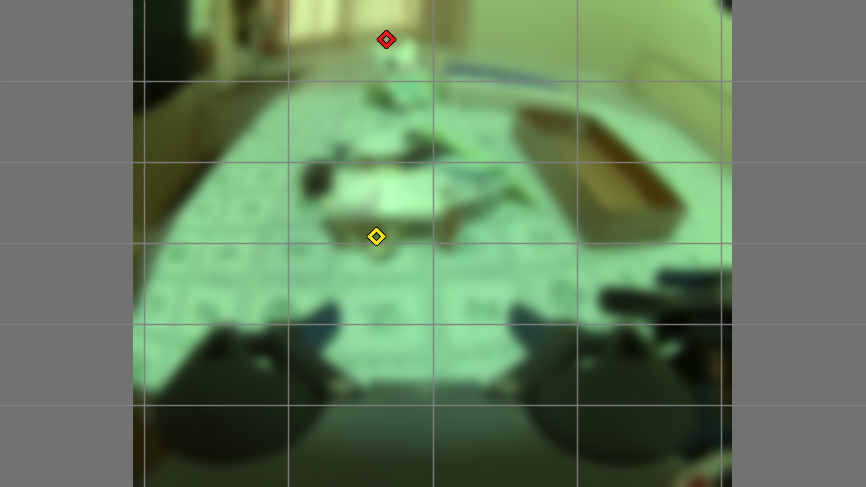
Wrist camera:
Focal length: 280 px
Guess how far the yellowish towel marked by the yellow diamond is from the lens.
Approximately 0.311 m.

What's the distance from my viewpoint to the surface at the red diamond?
Approximately 1.719 m.

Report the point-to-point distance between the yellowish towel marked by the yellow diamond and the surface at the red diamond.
Approximately 2.066 m.

